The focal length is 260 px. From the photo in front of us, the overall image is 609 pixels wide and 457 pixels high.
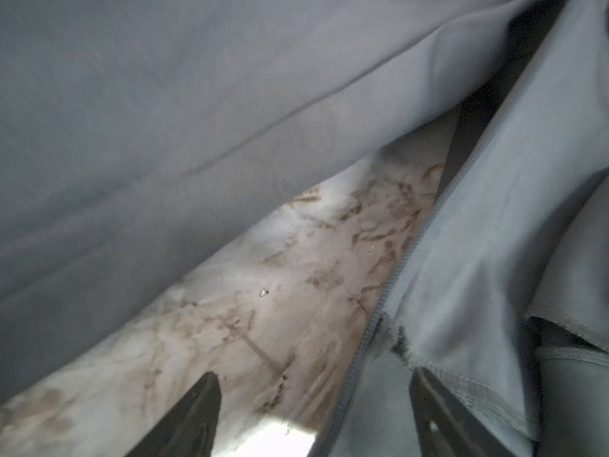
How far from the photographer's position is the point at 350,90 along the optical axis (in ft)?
0.446

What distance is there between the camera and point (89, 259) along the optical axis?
0.093 m

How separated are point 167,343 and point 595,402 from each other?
191 mm

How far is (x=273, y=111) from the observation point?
12.7 centimetres

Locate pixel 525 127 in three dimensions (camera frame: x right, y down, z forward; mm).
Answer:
(117, -50, 132)

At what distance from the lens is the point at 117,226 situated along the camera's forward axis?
9.7cm

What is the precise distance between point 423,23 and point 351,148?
86 mm

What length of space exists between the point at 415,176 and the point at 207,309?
0.139 meters

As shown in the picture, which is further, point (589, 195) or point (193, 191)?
point (589, 195)

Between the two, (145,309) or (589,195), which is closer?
(145,309)

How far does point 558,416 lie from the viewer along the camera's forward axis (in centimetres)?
11.5

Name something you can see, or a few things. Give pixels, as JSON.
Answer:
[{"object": "toothed zipper", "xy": [351, 379]}]

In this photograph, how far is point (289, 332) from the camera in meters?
0.120

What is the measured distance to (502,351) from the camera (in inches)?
4.94

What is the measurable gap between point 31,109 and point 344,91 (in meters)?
0.128

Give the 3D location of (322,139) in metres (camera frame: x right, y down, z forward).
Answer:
(0.009, -0.041, 0.129)

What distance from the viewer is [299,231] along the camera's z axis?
0.425 feet
